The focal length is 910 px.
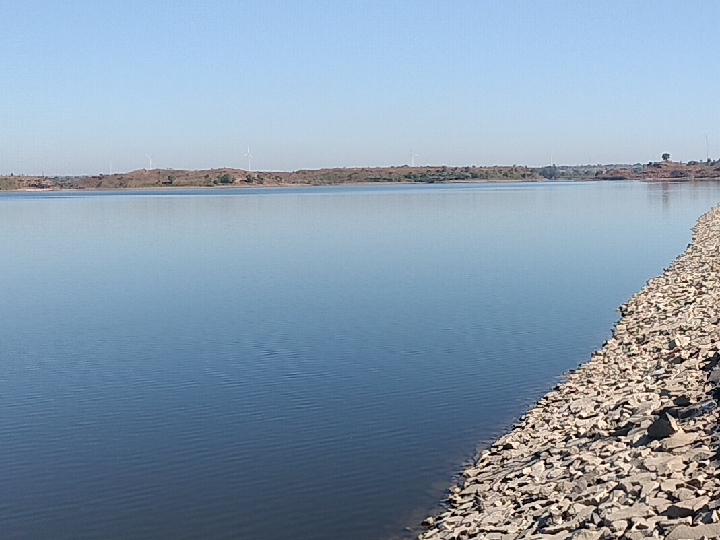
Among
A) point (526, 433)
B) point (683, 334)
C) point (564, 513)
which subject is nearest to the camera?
point (564, 513)

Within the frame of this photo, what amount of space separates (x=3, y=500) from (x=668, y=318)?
1150 cm

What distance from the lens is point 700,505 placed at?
655 centimetres

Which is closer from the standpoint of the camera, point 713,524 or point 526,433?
point 713,524

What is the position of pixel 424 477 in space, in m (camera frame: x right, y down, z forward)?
(0.69, 2.19, 9.57)

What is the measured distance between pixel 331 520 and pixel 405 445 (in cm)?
225

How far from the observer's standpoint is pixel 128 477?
32.1ft

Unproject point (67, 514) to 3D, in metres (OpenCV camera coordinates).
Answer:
(-2.82, 2.36, 8.88)

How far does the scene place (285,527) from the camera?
840cm

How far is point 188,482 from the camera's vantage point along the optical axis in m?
9.61

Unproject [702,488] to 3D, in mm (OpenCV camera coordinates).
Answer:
(2642, 1687, 6938)

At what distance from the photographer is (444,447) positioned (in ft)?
34.5

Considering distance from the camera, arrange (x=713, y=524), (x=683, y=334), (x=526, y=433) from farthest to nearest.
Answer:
(x=683, y=334)
(x=526, y=433)
(x=713, y=524)

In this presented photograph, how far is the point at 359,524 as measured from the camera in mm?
8444

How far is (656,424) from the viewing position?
8769mm

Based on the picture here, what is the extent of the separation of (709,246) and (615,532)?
951 inches

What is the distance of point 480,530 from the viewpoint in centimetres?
765

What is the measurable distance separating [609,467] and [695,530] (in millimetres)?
1960

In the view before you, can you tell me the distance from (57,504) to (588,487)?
17.0ft

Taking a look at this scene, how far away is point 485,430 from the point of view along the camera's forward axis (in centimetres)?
1121

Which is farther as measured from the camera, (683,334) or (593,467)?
(683,334)

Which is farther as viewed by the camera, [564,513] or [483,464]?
[483,464]

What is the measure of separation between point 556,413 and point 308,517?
385 cm
